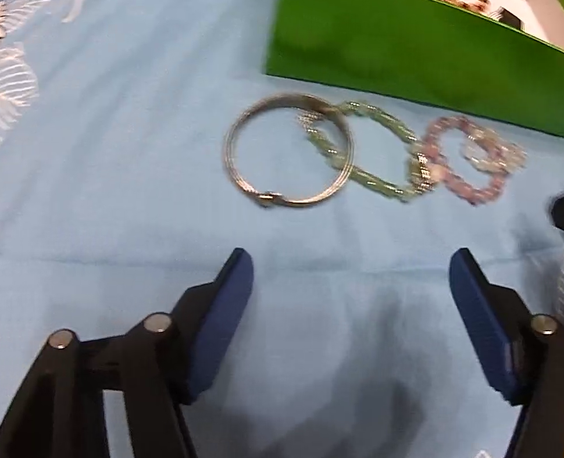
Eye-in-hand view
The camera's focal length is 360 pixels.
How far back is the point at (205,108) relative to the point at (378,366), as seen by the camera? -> About 2.5 cm
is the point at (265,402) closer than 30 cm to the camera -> Yep
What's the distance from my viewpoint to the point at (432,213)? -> About 17.0 cm
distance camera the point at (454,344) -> About 15.0 cm
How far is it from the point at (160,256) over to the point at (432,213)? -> About 13.1 cm
